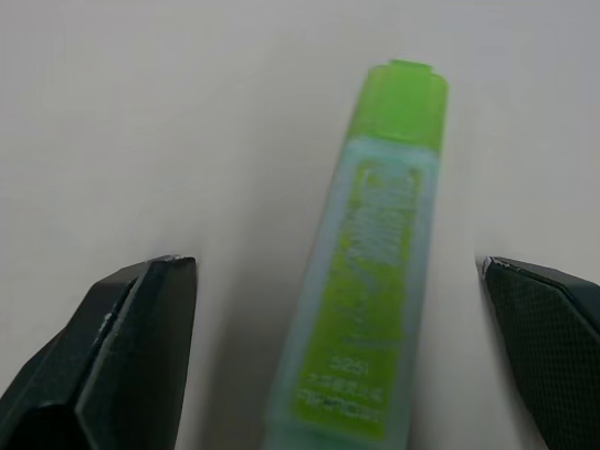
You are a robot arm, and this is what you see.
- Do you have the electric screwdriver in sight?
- nope
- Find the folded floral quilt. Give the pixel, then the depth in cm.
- I don't see any folded floral quilt in this image.
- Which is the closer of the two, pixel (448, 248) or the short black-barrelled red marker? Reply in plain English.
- I don't see the short black-barrelled red marker anywhere in the frame.
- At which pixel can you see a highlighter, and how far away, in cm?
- (369, 272), 8.7 centimetres
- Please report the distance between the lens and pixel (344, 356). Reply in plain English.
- Depth: 7.7 centimetres.
